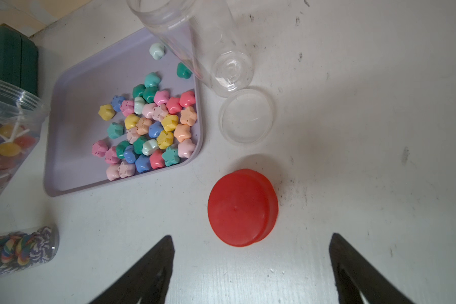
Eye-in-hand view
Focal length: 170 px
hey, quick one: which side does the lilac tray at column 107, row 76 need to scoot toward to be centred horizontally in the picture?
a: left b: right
b
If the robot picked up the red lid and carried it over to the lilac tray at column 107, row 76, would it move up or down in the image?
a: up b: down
a
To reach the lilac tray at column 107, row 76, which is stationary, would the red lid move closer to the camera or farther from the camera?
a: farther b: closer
a
